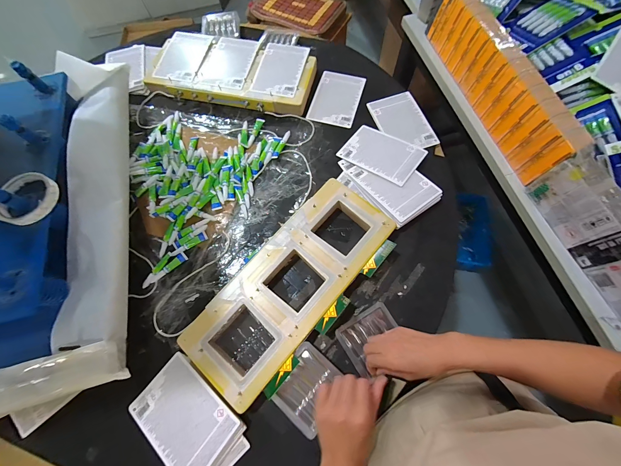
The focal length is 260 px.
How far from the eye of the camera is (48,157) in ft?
1.570

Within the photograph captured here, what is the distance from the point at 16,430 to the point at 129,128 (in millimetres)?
624

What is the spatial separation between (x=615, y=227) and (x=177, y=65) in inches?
38.55

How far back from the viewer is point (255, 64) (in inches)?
26.43

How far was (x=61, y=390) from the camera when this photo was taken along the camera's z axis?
16.16 inches

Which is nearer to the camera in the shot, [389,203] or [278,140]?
[389,203]

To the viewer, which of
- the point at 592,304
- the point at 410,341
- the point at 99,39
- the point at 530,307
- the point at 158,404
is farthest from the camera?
the point at 99,39

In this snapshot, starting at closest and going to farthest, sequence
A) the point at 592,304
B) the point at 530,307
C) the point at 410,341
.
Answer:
the point at 410,341 → the point at 592,304 → the point at 530,307

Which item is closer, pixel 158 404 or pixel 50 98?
pixel 158 404

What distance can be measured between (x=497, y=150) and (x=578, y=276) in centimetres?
30.3

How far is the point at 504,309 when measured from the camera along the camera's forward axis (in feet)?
3.927

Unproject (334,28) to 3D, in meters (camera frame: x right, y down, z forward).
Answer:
(0.095, -0.817, 1.051)

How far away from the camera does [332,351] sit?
1.564 ft

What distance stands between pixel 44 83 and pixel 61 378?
54.5 centimetres

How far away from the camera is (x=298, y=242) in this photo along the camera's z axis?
20.03 inches

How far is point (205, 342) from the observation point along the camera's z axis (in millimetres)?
454

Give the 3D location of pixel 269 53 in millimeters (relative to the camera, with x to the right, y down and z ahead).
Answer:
(-107, -468, 684)

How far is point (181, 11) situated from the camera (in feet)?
6.329

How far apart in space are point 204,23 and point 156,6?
173.7cm

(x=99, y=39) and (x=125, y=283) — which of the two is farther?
(x=99, y=39)

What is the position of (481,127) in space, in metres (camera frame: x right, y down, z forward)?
(0.408, -0.252, 0.625)

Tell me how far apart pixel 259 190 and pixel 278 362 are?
1.159 feet

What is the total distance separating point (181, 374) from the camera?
0.465m
